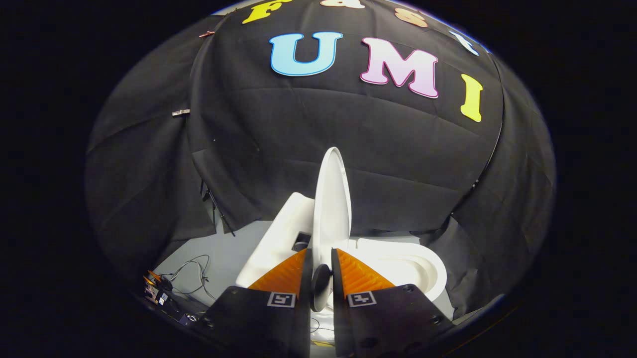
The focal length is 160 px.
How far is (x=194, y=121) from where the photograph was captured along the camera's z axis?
607 mm

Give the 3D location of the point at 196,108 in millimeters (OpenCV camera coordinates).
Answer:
(-666, -472, 571)

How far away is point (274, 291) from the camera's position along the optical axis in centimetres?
7.4

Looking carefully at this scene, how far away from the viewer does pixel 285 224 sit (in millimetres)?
388

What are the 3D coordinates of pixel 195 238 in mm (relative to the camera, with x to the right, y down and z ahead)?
(-982, 470, 913)

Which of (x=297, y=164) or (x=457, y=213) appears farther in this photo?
(x=457, y=213)

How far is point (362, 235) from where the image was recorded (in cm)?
102.6

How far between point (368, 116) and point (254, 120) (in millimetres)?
506

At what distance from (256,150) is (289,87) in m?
0.389

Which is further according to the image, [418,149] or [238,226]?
[238,226]

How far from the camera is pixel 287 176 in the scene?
82.5cm

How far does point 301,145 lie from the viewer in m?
0.713

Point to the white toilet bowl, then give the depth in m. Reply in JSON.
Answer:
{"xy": [423, 268], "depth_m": 0.504}

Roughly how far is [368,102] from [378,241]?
2.024ft

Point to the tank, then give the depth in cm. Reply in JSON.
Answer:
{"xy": [278, 239], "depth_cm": 34.3}

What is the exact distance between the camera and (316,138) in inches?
26.91

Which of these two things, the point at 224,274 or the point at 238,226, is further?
the point at 238,226

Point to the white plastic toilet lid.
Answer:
(331, 204)

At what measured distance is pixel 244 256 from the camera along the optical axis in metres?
0.889

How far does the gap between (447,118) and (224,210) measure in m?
1.402
